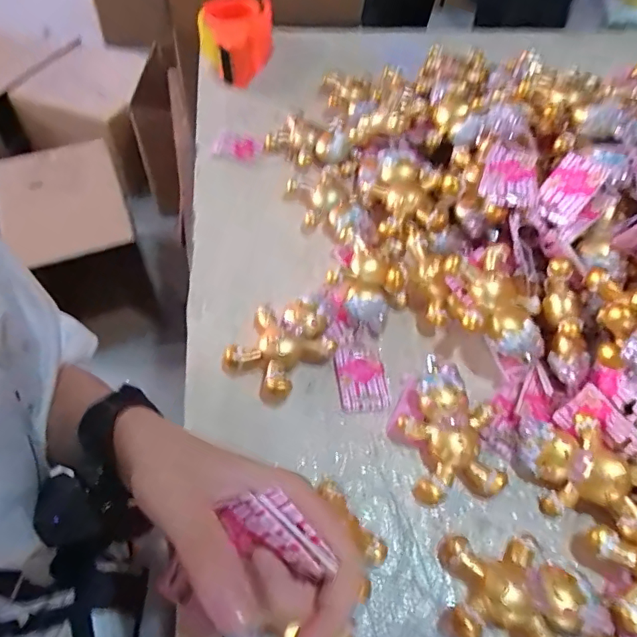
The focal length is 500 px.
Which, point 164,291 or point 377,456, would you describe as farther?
point 164,291

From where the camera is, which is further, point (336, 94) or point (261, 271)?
point (336, 94)

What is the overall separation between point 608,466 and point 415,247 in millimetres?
254

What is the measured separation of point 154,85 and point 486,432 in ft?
3.746

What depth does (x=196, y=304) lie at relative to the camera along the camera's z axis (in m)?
0.509

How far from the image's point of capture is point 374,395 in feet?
1.497

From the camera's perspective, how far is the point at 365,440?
439 millimetres

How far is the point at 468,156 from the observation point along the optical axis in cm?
55.2

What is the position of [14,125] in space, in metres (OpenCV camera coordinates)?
(-0.854, -0.541, 1.391)

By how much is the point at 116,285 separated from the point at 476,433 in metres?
0.896

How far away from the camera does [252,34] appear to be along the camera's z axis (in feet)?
2.403

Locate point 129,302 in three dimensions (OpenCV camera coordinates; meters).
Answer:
(-0.429, -0.037, 1.123)

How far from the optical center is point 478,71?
0.660 meters

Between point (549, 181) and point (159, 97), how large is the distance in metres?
0.976

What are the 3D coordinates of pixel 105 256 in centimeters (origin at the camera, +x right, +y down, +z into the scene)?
(-45.3, -13.2, 105.4)

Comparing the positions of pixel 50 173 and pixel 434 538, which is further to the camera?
pixel 50 173

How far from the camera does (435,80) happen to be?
67.6 cm

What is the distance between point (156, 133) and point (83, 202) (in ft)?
0.941

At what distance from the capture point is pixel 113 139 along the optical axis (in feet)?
4.683

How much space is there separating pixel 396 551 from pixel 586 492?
16.0cm

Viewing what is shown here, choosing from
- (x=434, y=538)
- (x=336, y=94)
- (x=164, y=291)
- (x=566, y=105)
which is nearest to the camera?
(x=434, y=538)

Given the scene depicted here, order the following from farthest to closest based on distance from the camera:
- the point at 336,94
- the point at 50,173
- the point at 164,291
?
the point at 164,291 → the point at 50,173 → the point at 336,94

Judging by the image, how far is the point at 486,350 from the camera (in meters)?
0.495
